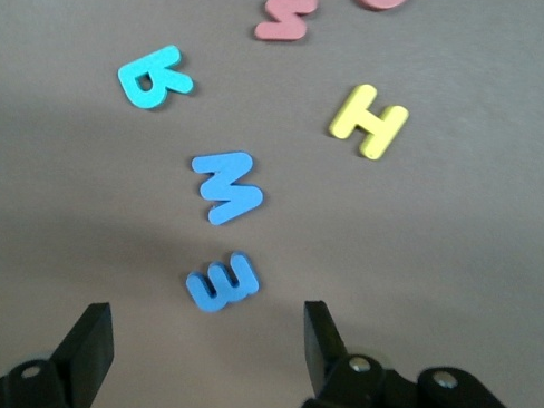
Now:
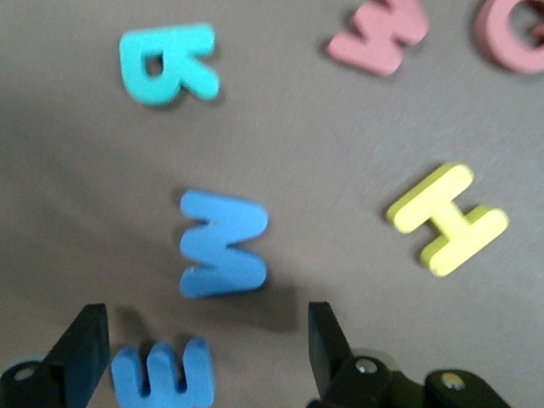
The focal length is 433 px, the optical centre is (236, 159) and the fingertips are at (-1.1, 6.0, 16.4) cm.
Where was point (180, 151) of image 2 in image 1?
[180, 132]
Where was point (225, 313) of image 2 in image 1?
[246, 227]
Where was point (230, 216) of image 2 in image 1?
[227, 164]
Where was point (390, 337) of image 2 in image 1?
[357, 209]
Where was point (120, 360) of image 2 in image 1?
[191, 278]
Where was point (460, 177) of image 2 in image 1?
[368, 92]
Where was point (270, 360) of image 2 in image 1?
[285, 249]
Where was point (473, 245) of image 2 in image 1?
[390, 133]
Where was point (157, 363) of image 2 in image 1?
[215, 273]
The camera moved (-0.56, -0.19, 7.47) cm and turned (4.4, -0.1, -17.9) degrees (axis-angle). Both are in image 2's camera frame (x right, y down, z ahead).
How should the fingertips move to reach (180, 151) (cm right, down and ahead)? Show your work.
Same point in image 1: (180, 132)
Lens distortion: small
With the camera's turn undone = (180, 132) rotated by (-4.4, 0.1, 17.9) degrees = (187, 149)
Parallax in x = 187 - 180 = 7 px, too small to triangulate
Estimated depth: about 16.3 cm
Right of the camera = (x - centre x) * depth / focal length = (180 - 236) * 16.3 / 433 = -2.1 cm
Down from the camera = (y - centre y) * depth / focal length = (151 - 159) * 16.3 / 433 = -0.3 cm
From the fingertips = (right, down, depth) - fingertips = (-2.1, -0.3, 16.3) - (-1.1, 6.0, 16.4) = (-1.0, -6.3, -0.1) cm
Between the fingers? no
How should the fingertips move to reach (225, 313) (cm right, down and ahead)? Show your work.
Same point in image 1: (246, 227)
Lens distortion: small
With the camera's turn undone = (246, 227) rotated by (-4.4, 0.1, 17.9) degrees = (220, 261)
Parallax in y = 261 - 313 = -52 px
Pixels from centre = 261 - 159 = 102 px
Depth = (focal length * move down - pixels from centre * move ahead) / parallax = (433 * (-0.19) - 102 * 7.47) / (-52) = (-82.27 - 761.94) / (-52) = -844.21 / (-52) = 16.2 cm
Right of the camera = (x - centre x) * depth / focal length = (225 - 236) * 16.2 / 433 = -0.4 cm
Down from the camera = (y - centre y) * depth / focal length = (313 - 159) * 16.2 / 433 = 5.8 cm
From the fingertips = (right, down, depth) - fingertips = (-0.4, 5.8, 16.2) - (-1.1, 6.0, 16.4) = (0.7, -0.2, -0.2) cm
Between the fingers? yes
